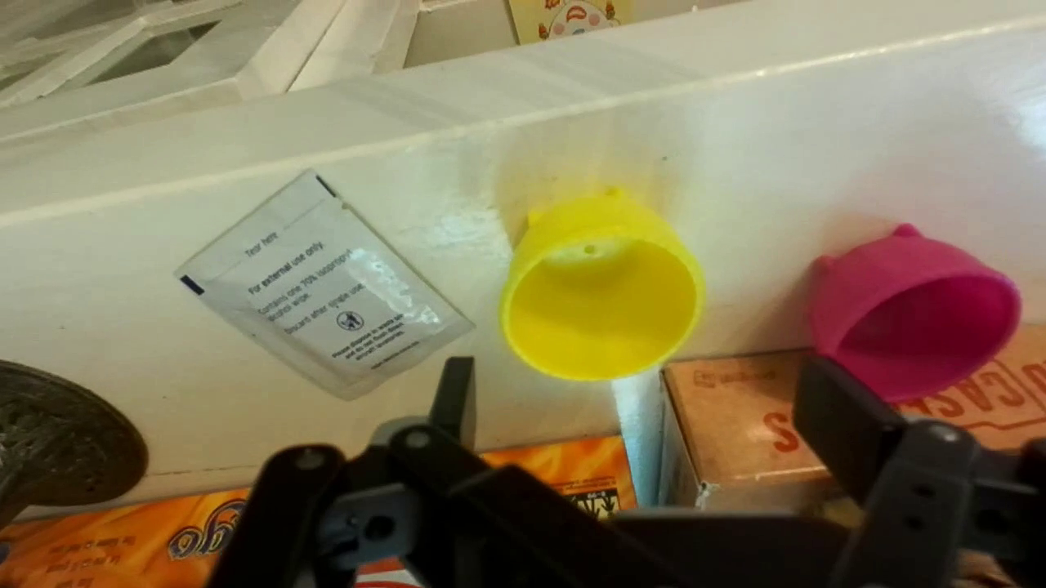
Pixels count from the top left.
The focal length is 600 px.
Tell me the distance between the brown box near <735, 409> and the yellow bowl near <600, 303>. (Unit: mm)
66 mm

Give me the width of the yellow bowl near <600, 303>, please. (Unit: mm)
55 mm

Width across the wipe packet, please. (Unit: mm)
79 mm

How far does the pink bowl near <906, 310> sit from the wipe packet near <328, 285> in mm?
199 mm

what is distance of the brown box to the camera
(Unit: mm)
216 mm

